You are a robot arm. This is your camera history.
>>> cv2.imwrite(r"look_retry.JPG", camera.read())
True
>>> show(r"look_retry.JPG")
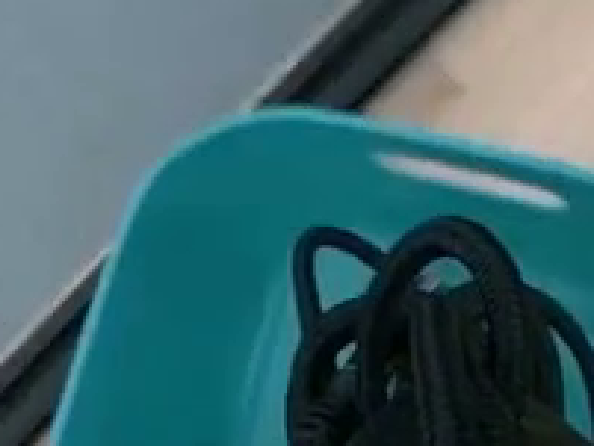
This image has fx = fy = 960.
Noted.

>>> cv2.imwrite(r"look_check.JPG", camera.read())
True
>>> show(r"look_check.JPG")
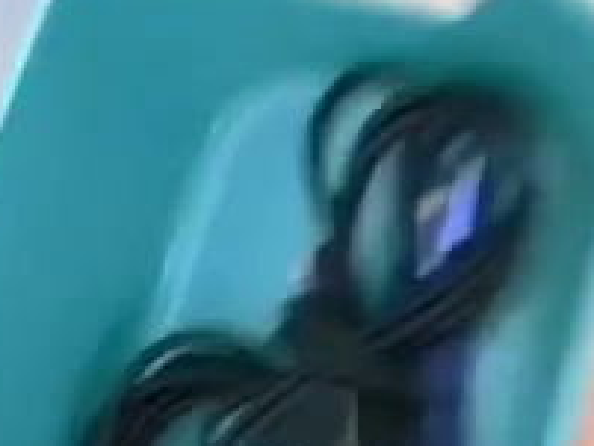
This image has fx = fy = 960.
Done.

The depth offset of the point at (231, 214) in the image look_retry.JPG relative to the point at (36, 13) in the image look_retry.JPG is -35 in.
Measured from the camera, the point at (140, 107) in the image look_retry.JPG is 42 in away.
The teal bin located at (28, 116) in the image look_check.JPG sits 10 in from the camera.
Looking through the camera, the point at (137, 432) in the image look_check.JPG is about 11 in away.
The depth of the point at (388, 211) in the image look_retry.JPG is 10 in.
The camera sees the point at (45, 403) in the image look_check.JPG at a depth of 11 in.
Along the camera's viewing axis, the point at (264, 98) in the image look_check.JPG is 12 in out.
